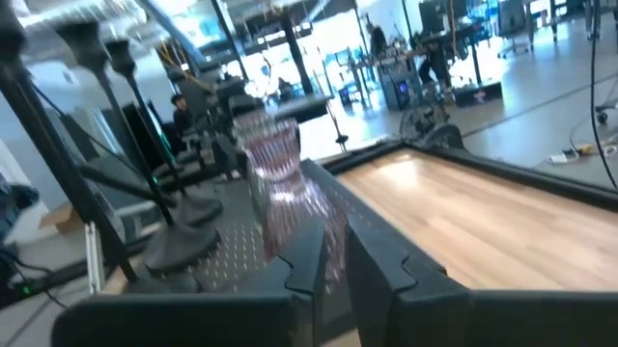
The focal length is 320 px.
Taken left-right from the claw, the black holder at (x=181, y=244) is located 122mm left.
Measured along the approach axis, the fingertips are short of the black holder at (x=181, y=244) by 140mm.
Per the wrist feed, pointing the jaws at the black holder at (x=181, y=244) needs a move down.
